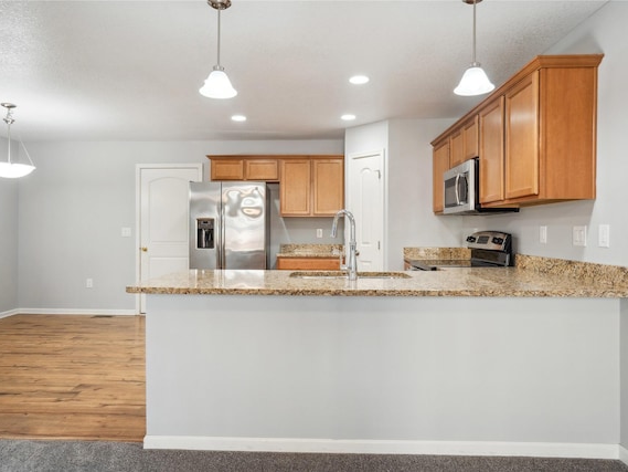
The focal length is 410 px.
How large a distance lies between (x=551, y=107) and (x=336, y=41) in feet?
4.39

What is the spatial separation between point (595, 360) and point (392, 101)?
2.68m

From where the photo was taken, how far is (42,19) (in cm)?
242

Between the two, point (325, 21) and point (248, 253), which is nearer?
point (325, 21)

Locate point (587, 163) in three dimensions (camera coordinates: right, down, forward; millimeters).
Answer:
(1472, -392, 2240)

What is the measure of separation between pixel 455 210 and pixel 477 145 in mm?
618

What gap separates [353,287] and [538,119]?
1364 mm

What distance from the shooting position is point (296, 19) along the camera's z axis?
2.41 m

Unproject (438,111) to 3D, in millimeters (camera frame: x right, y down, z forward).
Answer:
(1253, -1254, 4177)

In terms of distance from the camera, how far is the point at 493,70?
3.19 meters

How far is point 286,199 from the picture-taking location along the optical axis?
5150 millimetres

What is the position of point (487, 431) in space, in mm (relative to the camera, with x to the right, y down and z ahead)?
(869, 980, 2086)

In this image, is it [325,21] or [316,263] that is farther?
[316,263]

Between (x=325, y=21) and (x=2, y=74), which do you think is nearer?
(x=325, y=21)

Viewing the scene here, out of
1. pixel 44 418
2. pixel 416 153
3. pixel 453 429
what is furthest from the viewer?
pixel 416 153

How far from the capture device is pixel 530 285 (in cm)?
211

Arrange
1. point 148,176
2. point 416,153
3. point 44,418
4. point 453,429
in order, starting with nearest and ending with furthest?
point 453,429, point 44,418, point 416,153, point 148,176

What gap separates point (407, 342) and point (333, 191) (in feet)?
10.6

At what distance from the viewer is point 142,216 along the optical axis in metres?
5.60

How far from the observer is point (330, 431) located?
2122mm

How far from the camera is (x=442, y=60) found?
9.76ft

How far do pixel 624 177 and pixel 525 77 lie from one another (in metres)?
0.75

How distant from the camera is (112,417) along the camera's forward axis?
8.35ft
